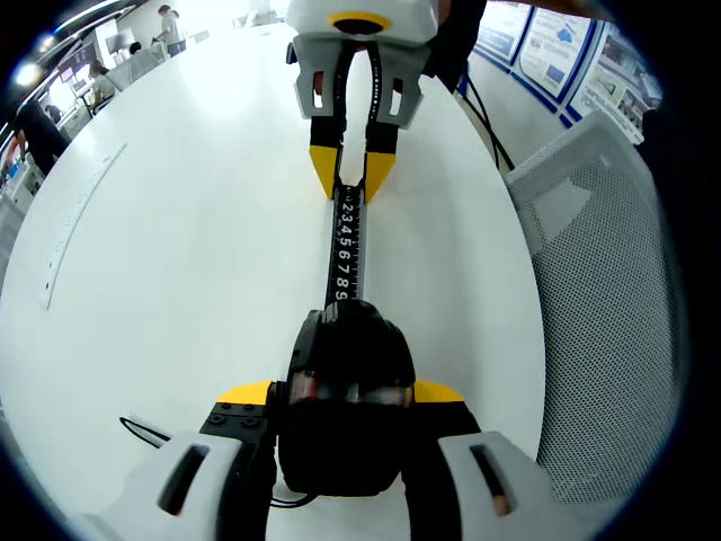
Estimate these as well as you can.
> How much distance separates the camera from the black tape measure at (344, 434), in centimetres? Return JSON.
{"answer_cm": 6}
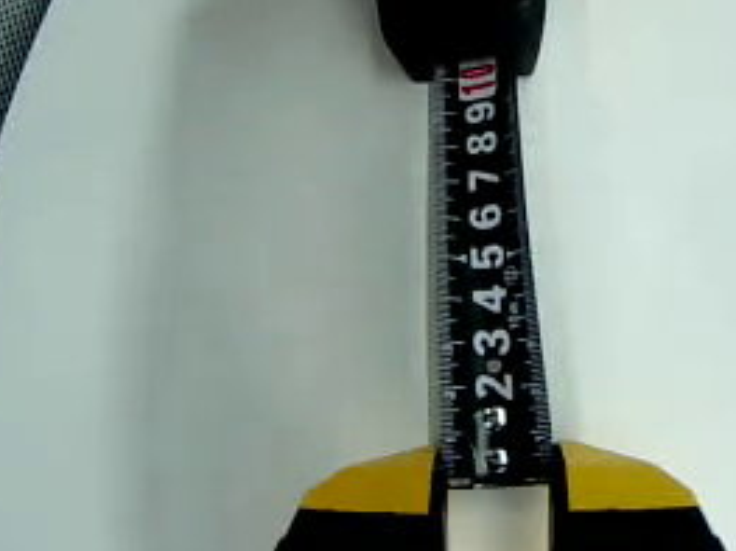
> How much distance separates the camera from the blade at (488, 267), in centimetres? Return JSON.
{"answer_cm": 13}
